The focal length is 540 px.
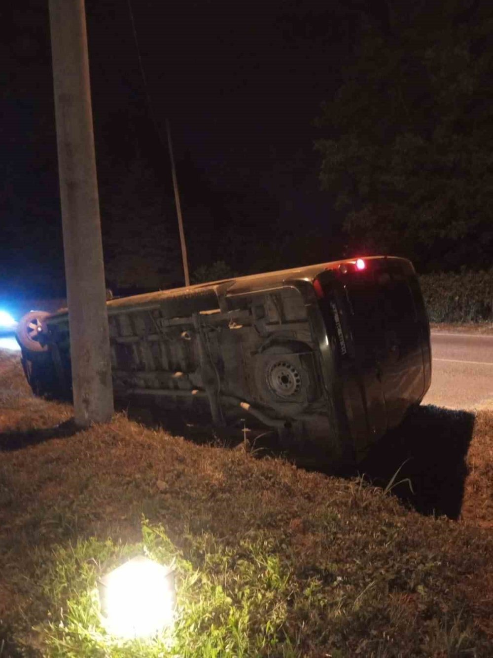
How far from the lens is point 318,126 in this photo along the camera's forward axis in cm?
2152

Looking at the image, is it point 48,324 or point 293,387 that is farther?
point 48,324

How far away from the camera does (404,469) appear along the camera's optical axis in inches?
213

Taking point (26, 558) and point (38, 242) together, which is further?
point (38, 242)

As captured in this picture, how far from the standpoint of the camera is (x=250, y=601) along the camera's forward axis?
2811mm

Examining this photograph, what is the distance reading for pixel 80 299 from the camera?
6.06m

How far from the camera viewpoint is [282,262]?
97.3ft

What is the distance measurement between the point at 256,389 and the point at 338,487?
1261mm

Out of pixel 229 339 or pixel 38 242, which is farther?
pixel 38 242

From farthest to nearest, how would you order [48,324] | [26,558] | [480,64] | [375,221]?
[375,221] > [480,64] > [48,324] > [26,558]

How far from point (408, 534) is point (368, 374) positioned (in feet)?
4.79

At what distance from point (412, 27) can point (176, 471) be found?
1850cm

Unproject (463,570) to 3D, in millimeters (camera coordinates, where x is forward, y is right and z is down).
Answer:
(3215, 1292, 1440)

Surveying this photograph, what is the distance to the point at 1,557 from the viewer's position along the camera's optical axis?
3.47 metres

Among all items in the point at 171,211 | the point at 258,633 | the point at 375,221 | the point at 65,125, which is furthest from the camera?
the point at 171,211

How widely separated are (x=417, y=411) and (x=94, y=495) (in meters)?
4.20

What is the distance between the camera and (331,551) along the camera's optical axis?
10.9 ft

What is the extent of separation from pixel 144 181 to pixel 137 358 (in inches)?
1111

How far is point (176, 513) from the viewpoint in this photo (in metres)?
3.89

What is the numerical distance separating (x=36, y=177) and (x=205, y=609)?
34792mm

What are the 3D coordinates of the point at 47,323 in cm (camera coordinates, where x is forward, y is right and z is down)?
(799, -295, -8)

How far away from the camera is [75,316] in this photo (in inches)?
240

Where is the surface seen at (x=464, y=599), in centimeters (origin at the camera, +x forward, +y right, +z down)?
(291, 117, 146)
